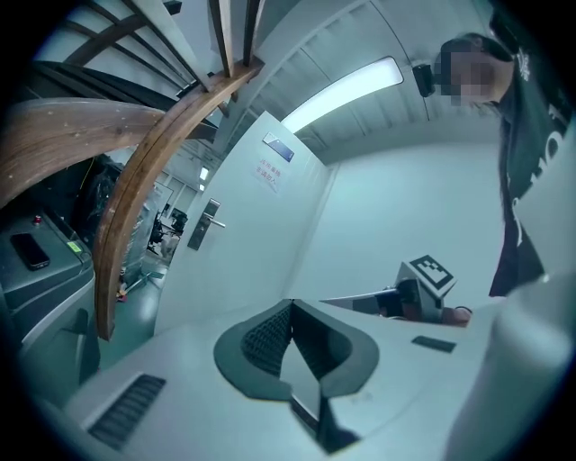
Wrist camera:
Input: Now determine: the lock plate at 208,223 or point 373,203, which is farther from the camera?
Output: point 373,203
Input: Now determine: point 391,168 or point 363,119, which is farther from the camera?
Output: point 363,119
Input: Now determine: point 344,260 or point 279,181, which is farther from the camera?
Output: point 279,181
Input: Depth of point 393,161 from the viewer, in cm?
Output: 92.9
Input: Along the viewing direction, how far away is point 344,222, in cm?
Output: 105.9
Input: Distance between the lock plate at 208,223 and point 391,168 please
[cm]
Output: 146.6
